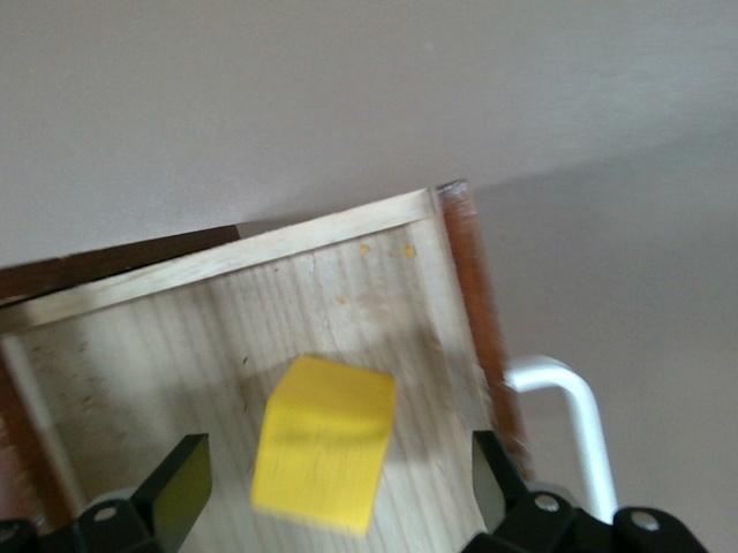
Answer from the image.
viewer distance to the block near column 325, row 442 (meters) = 0.148
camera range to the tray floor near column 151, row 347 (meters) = 0.170
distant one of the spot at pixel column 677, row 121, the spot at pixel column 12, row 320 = spot at pixel column 677, row 121
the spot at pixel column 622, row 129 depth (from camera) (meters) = 0.286
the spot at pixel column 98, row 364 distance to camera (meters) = 0.166
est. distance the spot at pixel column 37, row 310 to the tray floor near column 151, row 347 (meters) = 0.039
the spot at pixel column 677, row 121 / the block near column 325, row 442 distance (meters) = 0.292
